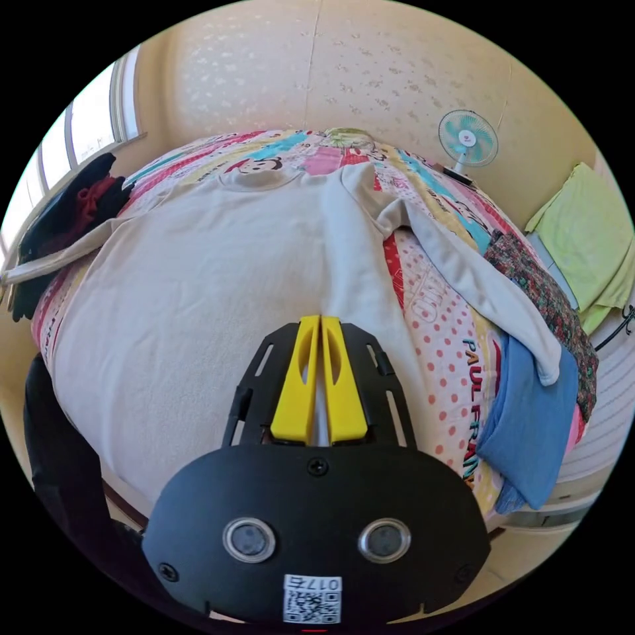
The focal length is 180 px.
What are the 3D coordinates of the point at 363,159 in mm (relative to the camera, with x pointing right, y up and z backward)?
(182, 653, -553)

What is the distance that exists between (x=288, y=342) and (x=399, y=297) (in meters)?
0.17

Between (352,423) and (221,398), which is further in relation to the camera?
(221,398)

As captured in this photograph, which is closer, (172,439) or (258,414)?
(258,414)

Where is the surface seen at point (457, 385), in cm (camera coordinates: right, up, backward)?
(14.8, -6.5, -15.8)

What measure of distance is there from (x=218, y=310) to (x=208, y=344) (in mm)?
37

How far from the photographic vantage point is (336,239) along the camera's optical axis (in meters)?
0.23

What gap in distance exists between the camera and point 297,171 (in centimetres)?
35.4

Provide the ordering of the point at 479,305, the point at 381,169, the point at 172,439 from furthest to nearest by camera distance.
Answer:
the point at 381,169
the point at 479,305
the point at 172,439

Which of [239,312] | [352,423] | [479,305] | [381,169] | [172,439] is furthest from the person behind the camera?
[381,169]

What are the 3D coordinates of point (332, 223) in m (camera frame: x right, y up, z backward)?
(0.021, 0.146, -0.247)

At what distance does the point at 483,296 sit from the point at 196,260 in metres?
0.41

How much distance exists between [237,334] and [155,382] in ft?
0.30

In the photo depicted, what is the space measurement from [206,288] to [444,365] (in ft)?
0.89

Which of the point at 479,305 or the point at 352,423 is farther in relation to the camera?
the point at 479,305

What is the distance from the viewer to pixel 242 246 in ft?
0.72

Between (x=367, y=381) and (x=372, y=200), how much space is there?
29.8cm

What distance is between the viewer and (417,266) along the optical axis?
0.24 meters

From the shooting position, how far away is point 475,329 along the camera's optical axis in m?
0.20

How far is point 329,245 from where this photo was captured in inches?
9.01

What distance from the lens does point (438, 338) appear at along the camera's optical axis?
18.6 centimetres

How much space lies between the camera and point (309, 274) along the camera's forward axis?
201 mm

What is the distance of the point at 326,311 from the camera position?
7.06 inches
